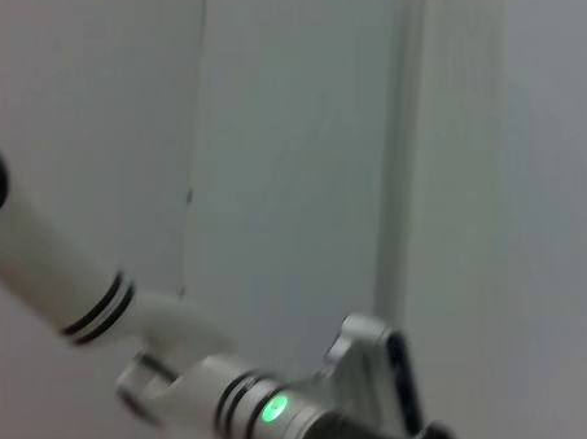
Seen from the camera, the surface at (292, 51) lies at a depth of 1.5 meters.
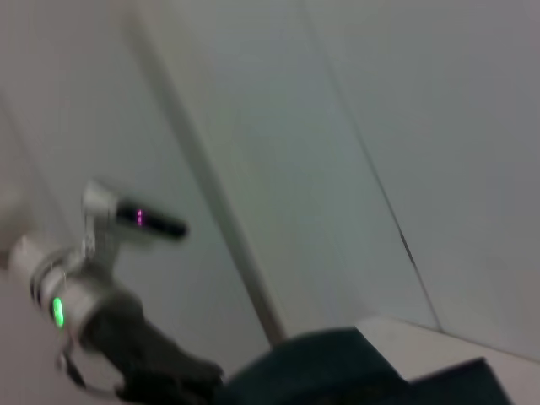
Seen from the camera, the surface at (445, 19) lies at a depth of 0.4 meters.
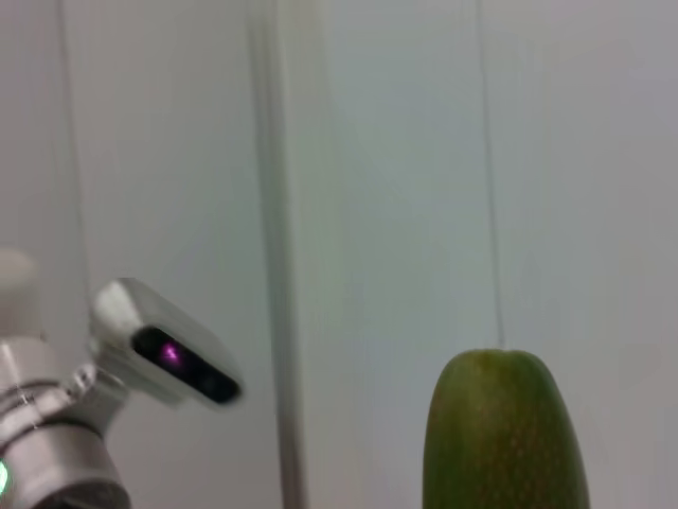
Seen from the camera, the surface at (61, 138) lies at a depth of 1.3 meters.
